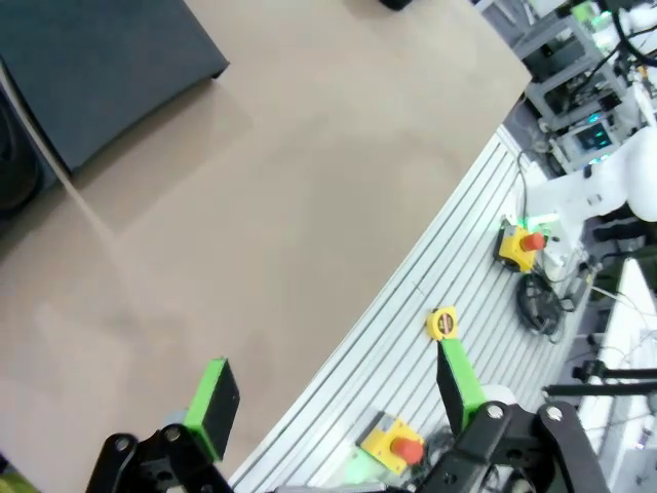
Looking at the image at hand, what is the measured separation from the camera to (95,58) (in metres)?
0.297

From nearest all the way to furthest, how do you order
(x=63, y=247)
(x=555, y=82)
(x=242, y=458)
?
(x=63, y=247) < (x=242, y=458) < (x=555, y=82)

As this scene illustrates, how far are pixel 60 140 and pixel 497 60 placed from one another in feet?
2.755

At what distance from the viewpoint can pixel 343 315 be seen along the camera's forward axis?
0.450 meters

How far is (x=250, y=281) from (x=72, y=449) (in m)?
0.287

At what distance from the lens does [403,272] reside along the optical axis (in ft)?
2.177

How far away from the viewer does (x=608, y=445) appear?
2.305ft

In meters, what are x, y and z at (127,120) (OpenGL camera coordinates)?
(-0.206, 0.134, -0.323)

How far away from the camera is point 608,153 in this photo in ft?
6.711

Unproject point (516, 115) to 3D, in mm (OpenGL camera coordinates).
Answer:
(1211, 897, -2110)

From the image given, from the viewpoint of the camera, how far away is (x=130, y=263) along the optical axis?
0.360 meters

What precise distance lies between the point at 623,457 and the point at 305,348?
108.0 centimetres

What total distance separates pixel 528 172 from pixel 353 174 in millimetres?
616

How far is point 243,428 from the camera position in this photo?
1.234ft

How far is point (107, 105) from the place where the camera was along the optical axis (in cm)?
30.9

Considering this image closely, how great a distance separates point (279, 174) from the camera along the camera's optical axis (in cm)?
44.9

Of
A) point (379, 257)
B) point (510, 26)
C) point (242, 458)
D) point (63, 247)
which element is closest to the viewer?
point (63, 247)

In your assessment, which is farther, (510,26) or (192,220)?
(510,26)

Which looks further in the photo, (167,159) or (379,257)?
(379,257)

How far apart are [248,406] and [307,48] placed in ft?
1.619

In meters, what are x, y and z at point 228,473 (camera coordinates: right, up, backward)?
(-0.116, -0.249, -0.359)

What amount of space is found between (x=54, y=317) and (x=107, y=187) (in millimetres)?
155
